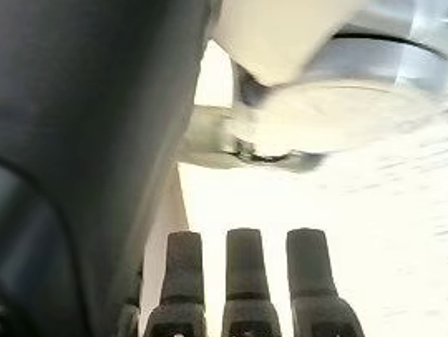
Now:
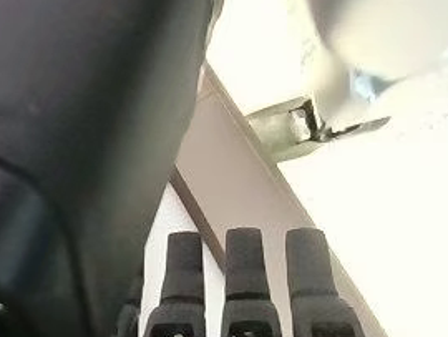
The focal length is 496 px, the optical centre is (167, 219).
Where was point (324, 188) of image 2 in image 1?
[234, 212]
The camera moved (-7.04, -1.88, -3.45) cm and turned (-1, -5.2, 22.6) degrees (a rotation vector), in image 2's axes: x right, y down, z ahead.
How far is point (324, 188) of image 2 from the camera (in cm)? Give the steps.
Same point in image 1: (234, 212)
Lens distortion: small
With the camera's turn undone = (234, 212) rotated by (1, 5.2, -22.6) degrees = (270, 169)
Shift in x = 270 - 324 = -54 px
Pixels from centre = 270 - 167 = 103 px
Depth = (focal length * move right - pixels from centre * move ahead) / shift = (496 * (-7.04) - 103 * (-3.45)) / (-54) = (-3491.84 - (-355.35)) / (-54) = -3136.49 / (-54) = 58.1 cm
